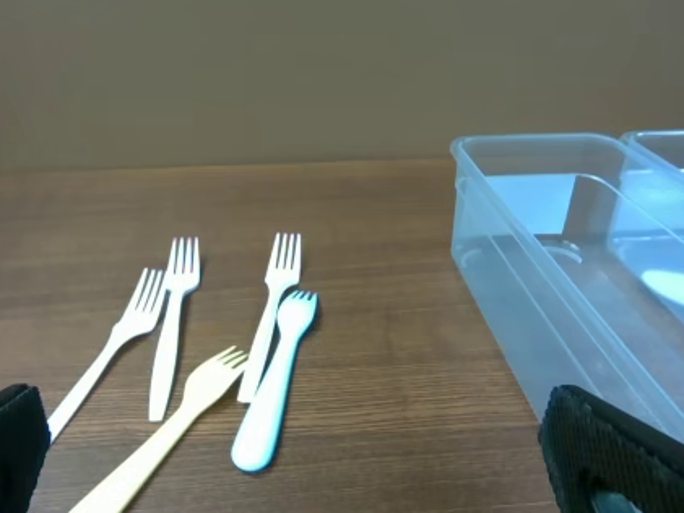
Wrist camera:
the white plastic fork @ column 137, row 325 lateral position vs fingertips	Left by 0.115 m.
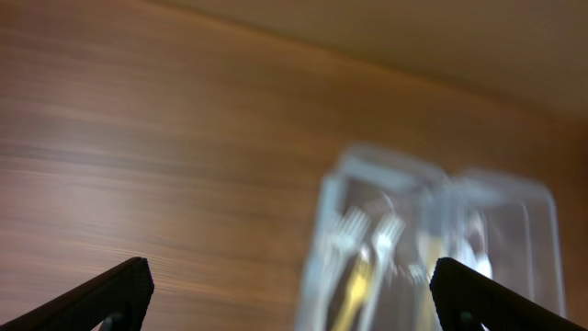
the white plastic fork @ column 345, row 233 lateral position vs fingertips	Right by 0.069 m.
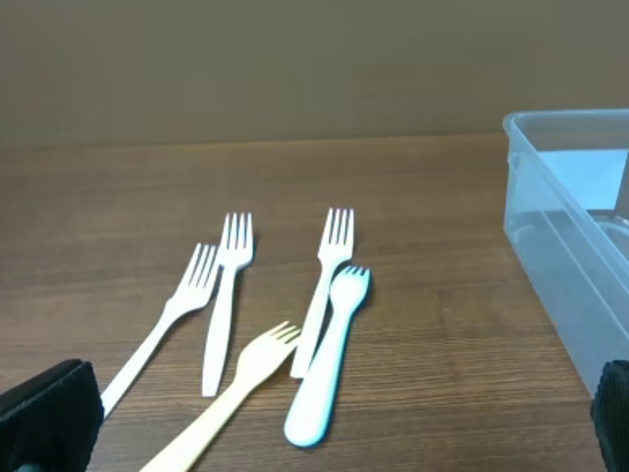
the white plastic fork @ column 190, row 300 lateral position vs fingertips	Left by 0.115 m.
